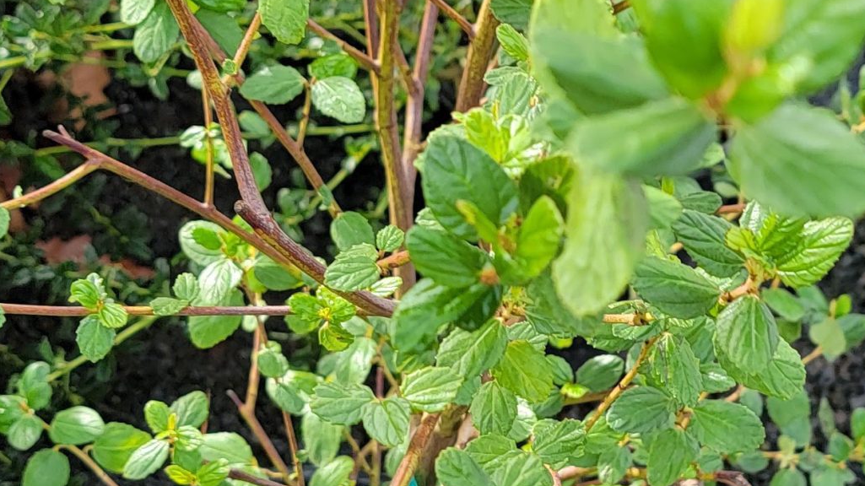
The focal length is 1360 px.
Q: Can you tell how far the green leaf at pixel (x=678, y=6) is from the camera? Use centimeters. Reply in plain English.
A: That's 30.2 centimeters.
Q: Does the gap between the lens and pixel (x=674, y=13) exceed 65 centimeters?
A: no
Q: Estimate the distance between the camera and the fallen leaf on soil at pixel (x=80, y=254). Use centimeters. Reply in plain English.
A: Close to 80.0 centimeters.
